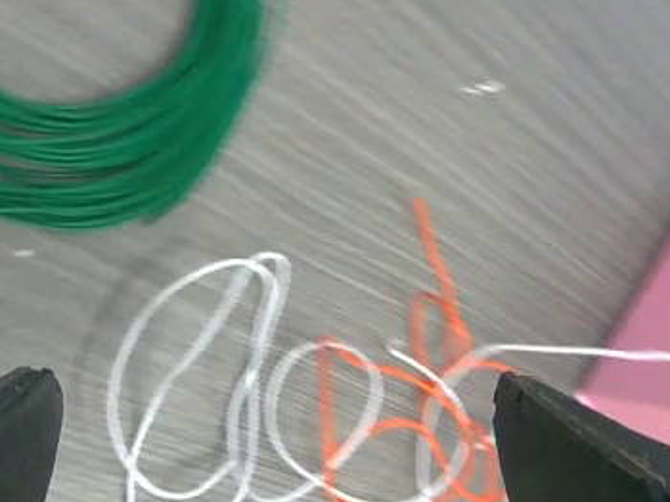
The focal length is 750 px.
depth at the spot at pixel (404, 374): 320 millimeters
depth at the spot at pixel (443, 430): 335 millimeters
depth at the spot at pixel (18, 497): 119 millimeters
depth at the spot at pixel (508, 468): 139 millimeters
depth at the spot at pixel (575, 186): 394 millimeters
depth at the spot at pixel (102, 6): 236 millimeters
